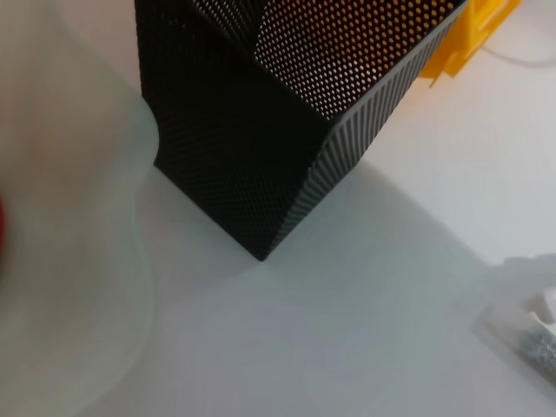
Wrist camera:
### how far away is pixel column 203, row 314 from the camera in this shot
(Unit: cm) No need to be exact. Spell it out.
twenty-one centimetres

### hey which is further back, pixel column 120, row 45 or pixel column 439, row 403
pixel column 120, row 45

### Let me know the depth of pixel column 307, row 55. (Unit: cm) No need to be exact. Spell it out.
twenty-two centimetres

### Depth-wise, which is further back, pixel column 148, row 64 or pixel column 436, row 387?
pixel column 436, row 387

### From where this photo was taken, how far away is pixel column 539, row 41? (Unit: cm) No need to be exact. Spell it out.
thirty-one centimetres

